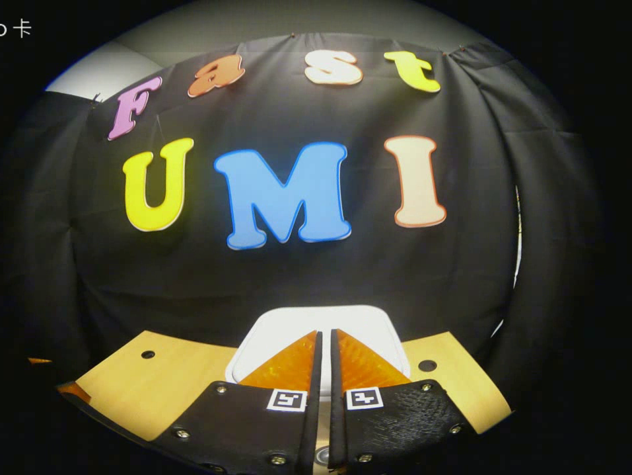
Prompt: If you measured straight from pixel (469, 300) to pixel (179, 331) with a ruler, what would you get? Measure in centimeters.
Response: I'd say 104.6 cm.

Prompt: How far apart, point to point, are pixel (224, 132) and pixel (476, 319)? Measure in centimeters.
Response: Estimated: 107.9 cm.

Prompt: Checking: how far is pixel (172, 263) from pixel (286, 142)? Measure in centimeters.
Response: They're about 52.5 cm apart.

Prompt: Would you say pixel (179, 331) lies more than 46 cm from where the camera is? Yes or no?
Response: Yes

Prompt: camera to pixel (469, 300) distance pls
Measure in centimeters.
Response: 56.1 cm or so.

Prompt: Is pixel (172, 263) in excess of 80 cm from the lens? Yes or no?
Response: No

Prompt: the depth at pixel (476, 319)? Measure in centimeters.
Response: Roughly 55.2 cm.

